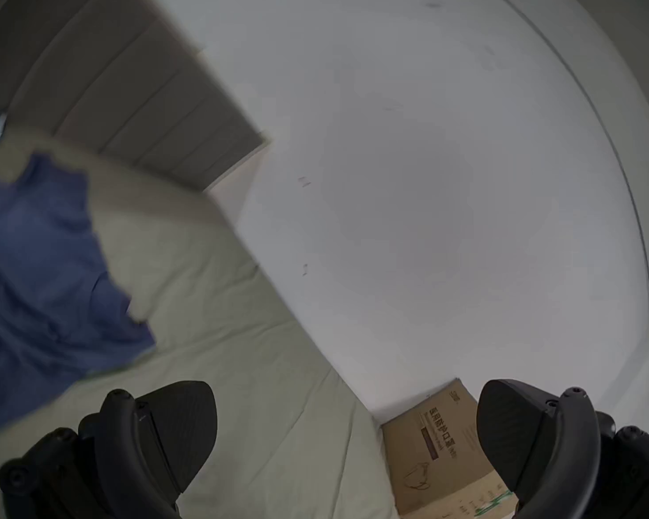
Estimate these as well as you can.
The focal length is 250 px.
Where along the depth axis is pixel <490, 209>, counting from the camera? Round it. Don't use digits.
one hundred six centimetres
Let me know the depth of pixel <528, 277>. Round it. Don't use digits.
one hundred six centimetres
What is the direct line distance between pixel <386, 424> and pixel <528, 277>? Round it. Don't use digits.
one hundred thirteen centimetres
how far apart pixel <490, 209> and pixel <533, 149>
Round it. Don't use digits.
fifty-four centimetres
